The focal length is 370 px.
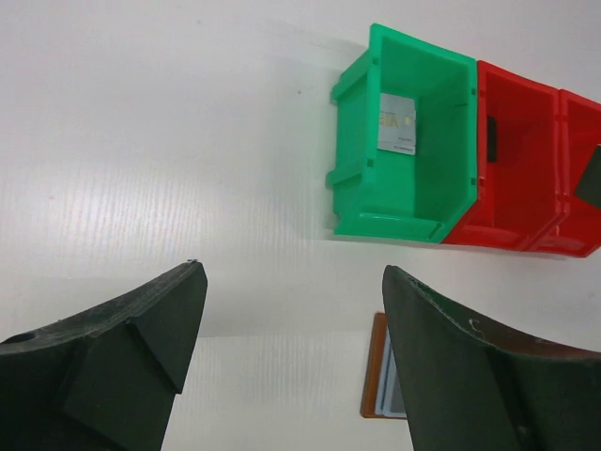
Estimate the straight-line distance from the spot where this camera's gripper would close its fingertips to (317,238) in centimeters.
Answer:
21.1

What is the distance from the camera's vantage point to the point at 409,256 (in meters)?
0.40

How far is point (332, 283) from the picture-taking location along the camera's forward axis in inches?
14.25

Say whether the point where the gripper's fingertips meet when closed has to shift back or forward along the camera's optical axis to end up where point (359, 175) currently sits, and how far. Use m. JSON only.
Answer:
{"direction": "forward", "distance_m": 0.154}

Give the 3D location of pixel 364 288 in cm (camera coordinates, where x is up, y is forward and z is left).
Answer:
(-6.1, 37.5, -6.1)

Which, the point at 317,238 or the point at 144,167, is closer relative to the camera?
the point at 144,167

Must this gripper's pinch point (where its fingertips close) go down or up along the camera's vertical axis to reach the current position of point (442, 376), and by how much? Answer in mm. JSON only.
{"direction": "down", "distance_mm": 17}

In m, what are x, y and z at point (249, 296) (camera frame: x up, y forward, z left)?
(-0.060, 0.330, 0.050)

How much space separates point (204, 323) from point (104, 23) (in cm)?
26.5

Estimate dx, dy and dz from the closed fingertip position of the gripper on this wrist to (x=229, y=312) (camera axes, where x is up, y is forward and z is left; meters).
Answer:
(-0.057, 0.173, 0.061)

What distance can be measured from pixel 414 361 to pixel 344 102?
302mm

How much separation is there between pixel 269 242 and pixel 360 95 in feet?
0.51

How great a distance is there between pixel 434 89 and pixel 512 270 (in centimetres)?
24.3

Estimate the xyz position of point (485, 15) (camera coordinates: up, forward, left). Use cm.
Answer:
(28.0, 47.6, -23.8)

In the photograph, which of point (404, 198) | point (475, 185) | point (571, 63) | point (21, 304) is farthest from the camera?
point (571, 63)

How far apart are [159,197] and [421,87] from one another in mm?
286

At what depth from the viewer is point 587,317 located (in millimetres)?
502

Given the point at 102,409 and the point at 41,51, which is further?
the point at 41,51

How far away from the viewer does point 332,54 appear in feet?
1.25

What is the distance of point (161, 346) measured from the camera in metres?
0.10

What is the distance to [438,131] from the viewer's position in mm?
381

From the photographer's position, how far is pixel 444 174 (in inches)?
14.39

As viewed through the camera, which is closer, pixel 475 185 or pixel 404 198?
pixel 475 185

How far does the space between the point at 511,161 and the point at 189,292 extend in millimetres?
432

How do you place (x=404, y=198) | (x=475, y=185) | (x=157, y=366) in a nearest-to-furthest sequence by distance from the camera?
(x=157, y=366)
(x=475, y=185)
(x=404, y=198)

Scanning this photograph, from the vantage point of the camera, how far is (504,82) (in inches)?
14.54

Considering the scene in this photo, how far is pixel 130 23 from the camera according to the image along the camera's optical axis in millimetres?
311
